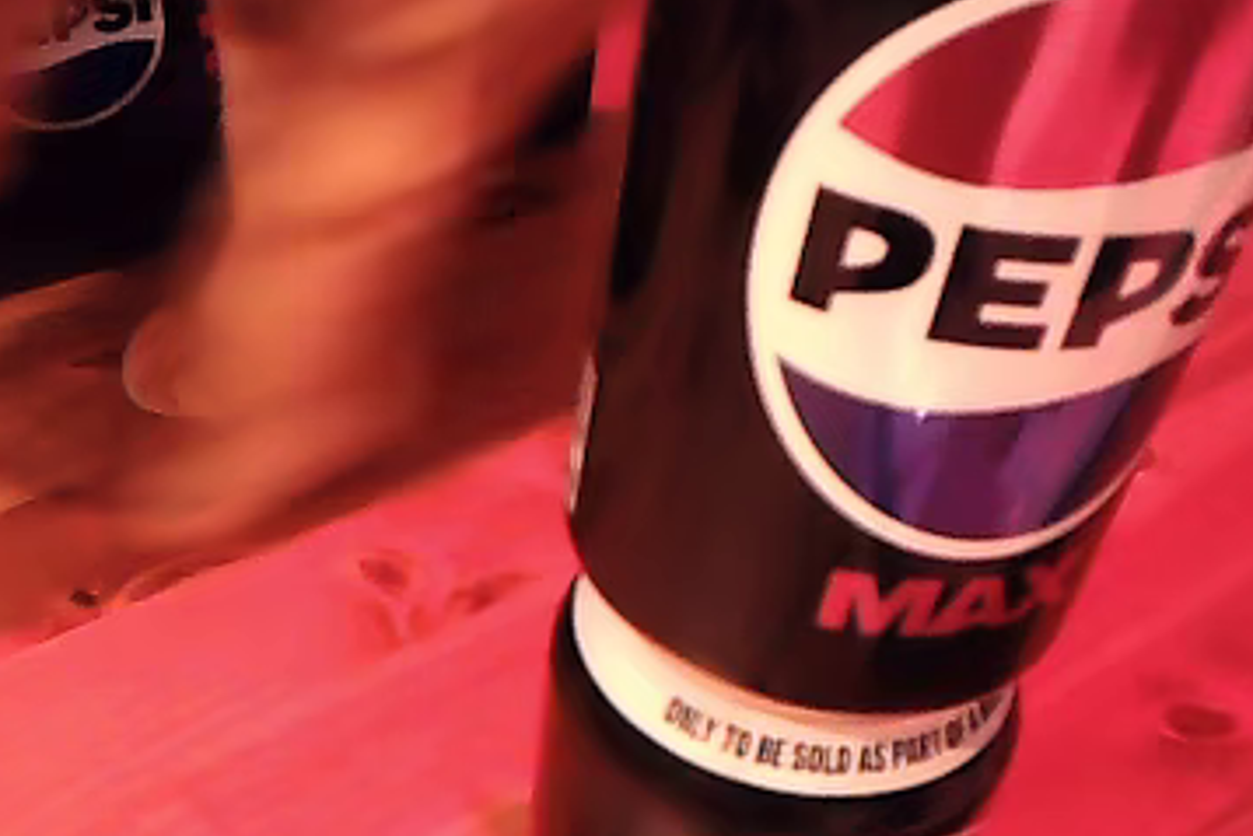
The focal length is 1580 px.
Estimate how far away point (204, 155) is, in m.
0.457
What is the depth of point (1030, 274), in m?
0.138
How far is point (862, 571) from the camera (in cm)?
16.2
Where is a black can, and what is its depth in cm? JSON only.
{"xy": [999, 29], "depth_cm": 12.3}
